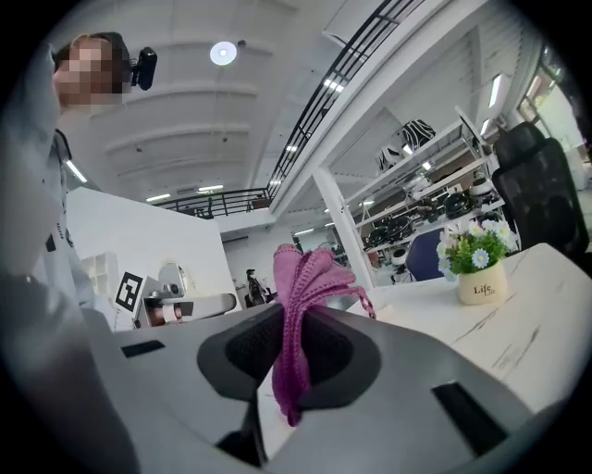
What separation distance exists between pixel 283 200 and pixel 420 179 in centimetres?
303.2

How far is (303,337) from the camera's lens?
0.287ft

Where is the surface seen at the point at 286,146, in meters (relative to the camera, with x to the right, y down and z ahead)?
(-0.205, -2.232, 3.182)

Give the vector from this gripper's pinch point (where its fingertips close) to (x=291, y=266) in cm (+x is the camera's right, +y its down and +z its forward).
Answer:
(0.5, -2.9, -0.1)

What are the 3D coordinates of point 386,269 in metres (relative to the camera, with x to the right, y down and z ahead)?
(1.435, 0.543, 1.925)

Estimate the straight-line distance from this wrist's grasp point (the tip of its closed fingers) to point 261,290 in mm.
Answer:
3979

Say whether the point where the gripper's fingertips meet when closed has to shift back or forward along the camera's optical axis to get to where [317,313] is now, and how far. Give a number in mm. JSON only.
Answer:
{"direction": "back", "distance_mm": 23}

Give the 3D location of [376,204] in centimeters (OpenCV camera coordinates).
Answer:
(395.5, -148.9, 605.2)

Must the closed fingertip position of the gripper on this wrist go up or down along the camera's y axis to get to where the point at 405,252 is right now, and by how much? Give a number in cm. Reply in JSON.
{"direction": "down", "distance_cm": 17.8}

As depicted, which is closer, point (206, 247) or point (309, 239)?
point (206, 247)

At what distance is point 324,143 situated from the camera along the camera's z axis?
201.7cm

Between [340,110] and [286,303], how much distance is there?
2353 mm

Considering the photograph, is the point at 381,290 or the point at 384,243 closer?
the point at 381,290

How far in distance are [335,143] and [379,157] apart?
0.691 meters

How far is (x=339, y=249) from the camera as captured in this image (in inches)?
242.30

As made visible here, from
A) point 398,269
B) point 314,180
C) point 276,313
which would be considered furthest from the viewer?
point 314,180

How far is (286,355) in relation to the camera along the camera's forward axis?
84 mm

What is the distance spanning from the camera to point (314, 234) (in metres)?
6.200

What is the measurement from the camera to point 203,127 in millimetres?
3591

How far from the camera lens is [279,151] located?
615.5cm

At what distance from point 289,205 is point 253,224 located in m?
1.337

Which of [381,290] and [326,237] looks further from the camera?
[326,237]

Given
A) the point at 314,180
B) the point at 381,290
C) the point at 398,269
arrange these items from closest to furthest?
1. the point at 381,290
2. the point at 398,269
3. the point at 314,180

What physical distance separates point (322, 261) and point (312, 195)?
4.064 m

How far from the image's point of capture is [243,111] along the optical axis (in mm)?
3709

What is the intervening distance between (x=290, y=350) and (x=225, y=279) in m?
2.372

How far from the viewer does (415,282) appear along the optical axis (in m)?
0.426
